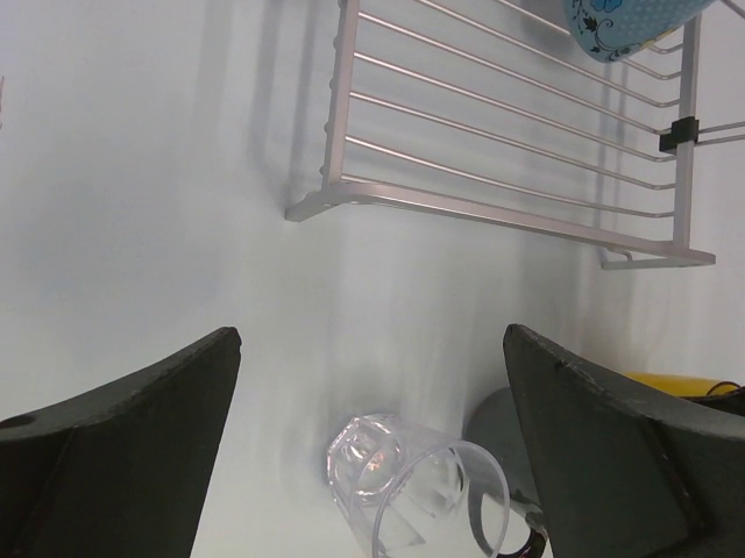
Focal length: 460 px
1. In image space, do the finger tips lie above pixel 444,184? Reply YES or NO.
NO.
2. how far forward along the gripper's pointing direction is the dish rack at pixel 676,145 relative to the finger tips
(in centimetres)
24.0 cm in the pointing direction.
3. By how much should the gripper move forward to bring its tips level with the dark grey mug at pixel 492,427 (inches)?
Around 1.7 in to go.
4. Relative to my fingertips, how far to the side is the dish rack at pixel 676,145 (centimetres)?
Just about 25.0 cm to the right.
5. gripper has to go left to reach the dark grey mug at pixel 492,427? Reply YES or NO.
NO
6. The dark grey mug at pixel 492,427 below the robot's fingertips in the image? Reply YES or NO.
YES.
